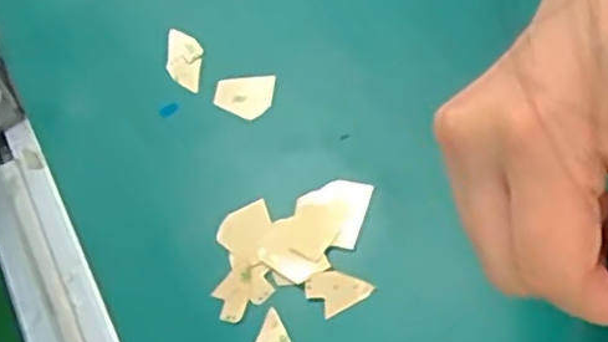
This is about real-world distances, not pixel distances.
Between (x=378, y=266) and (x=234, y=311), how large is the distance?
0.060 meters

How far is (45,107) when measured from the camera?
41.6 cm

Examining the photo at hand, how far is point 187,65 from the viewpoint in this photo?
0.399 m

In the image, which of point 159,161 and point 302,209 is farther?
point 159,161

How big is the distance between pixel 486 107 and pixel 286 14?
20.3cm

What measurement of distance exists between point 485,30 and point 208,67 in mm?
135

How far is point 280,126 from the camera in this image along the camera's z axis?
0.361 metres

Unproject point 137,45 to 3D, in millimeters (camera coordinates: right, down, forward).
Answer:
(-85, -65, 412)

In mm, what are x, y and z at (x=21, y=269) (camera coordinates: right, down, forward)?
(-125, 44, 361)

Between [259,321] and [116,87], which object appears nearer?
[259,321]

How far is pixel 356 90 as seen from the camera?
0.352 meters

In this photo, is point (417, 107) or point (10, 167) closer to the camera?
point (417, 107)

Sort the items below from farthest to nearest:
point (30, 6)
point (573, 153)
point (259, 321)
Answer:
1. point (30, 6)
2. point (259, 321)
3. point (573, 153)

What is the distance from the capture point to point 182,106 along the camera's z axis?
15.23 inches

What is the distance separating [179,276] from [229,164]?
0.177ft

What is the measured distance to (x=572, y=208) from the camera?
192 mm

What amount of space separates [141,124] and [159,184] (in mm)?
40

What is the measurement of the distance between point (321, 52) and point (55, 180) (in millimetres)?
142

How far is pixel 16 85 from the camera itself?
1.399 feet

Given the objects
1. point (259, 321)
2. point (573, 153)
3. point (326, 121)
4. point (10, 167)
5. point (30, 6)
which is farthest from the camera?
point (30, 6)

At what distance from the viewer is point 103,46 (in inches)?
16.61

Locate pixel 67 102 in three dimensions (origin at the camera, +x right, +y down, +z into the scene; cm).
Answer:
(-12.1, -3.5, 41.3)

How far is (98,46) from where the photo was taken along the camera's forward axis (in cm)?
42.4
